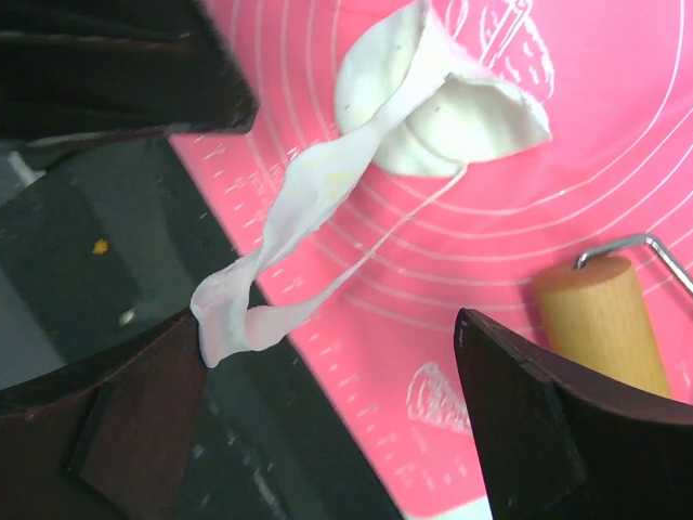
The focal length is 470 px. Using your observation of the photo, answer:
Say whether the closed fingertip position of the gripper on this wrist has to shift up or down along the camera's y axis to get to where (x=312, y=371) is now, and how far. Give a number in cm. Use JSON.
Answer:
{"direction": "down", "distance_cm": 4.1}

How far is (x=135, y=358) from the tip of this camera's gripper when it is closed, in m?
0.066

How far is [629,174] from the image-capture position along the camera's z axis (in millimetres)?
206

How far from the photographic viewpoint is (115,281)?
0.256 m

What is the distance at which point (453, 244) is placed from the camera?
0.224m

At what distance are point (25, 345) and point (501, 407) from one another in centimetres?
28.0

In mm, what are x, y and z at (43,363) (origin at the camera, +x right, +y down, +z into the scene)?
(-179, 61, 274)

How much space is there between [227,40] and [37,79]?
0.137 meters

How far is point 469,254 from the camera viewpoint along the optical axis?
0.224 metres

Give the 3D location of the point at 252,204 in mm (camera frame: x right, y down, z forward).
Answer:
(-47, -28, 236)

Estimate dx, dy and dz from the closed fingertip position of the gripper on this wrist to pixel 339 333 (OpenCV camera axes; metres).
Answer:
(0.001, 0.020, 0.094)

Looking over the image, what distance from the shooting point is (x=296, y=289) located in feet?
0.794

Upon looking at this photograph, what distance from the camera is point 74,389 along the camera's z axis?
0.259 feet

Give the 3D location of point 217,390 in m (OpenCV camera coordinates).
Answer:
(-0.072, 0.072, 0.260)

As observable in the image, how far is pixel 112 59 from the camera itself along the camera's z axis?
0.111m

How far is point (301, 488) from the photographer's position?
0.871 ft

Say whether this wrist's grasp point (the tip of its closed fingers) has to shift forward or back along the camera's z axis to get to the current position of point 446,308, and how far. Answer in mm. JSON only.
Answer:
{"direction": "forward", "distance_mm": 82}

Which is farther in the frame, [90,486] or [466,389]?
[466,389]

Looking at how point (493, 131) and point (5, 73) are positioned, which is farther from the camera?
point (493, 131)

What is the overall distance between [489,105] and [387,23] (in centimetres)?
5.8

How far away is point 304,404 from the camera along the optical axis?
255mm

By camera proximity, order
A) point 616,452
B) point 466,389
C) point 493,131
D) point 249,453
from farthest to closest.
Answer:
1. point 249,453
2. point 493,131
3. point 466,389
4. point 616,452

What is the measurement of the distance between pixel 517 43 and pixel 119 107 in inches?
6.46

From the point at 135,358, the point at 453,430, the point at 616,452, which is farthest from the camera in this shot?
the point at 453,430

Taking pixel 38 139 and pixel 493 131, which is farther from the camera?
pixel 493 131

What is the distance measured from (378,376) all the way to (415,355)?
0.074ft

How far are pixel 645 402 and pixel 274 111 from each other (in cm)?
19.6
